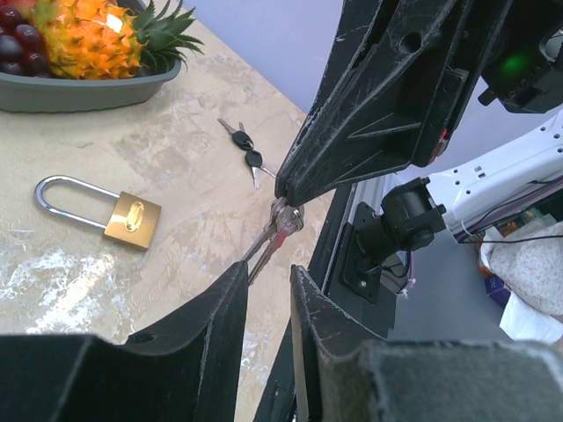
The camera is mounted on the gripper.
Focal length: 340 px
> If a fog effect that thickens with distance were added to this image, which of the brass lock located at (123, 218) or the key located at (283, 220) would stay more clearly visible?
The key
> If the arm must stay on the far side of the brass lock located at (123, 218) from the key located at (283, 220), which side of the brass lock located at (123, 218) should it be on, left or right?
Left
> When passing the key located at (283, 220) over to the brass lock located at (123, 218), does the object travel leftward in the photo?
Yes
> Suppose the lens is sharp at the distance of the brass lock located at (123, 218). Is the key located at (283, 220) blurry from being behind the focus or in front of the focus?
In front of the focus
